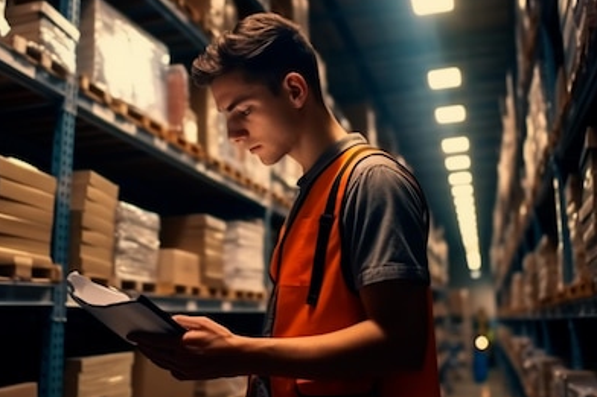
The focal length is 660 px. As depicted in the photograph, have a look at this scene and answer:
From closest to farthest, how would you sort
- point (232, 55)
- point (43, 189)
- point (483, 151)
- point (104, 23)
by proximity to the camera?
point (232, 55)
point (43, 189)
point (104, 23)
point (483, 151)

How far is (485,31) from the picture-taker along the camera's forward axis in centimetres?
1045

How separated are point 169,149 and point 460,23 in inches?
285

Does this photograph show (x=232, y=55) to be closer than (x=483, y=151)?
Yes

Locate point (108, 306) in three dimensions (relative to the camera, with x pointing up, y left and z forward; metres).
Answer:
(-0.26, 0.46, 1.56)

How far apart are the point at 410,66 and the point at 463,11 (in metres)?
2.04

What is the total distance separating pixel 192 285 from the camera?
168 inches

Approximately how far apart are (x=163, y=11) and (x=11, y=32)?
1.38 m

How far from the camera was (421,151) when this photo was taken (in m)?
17.7

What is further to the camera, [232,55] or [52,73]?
[52,73]

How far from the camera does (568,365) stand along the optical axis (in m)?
5.65

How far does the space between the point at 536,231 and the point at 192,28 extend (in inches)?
195

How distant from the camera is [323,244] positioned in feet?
5.42

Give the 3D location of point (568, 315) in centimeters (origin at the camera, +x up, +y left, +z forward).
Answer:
(-73, -166, 431)

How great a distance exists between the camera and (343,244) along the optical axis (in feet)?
5.35

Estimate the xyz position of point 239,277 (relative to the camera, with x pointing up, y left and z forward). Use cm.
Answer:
(-62, 46, 512)

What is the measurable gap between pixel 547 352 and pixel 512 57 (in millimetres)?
6010

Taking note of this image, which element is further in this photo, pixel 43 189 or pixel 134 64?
pixel 134 64

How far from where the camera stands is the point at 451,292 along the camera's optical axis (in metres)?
24.5

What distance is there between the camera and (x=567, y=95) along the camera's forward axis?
3.94 metres

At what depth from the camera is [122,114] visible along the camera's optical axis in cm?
351

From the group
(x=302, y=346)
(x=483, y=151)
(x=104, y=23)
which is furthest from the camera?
(x=483, y=151)

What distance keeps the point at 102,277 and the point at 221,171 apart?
1647 mm
